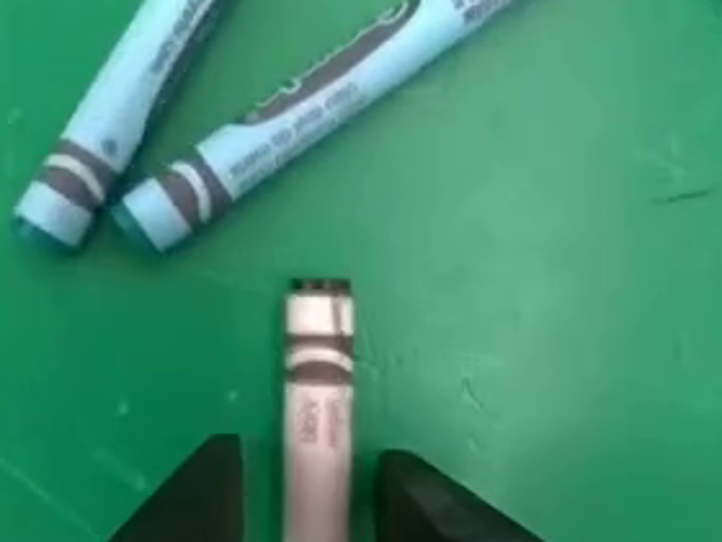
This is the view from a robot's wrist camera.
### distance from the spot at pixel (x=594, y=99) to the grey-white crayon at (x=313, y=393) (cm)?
Somewhere around 6 cm.

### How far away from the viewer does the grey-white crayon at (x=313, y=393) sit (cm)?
Close to 11 cm.

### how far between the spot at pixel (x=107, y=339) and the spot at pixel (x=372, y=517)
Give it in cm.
I'd say 4 cm.

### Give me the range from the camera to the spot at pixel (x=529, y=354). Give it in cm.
Around 12 cm.

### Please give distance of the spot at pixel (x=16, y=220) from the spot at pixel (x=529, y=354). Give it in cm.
Looks like 7 cm.

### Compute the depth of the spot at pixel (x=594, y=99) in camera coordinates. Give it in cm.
It's 12 cm away.

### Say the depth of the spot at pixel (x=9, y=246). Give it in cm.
Somewhere near 11 cm.

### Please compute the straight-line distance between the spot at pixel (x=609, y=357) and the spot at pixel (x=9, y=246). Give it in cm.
It comes to 8 cm.

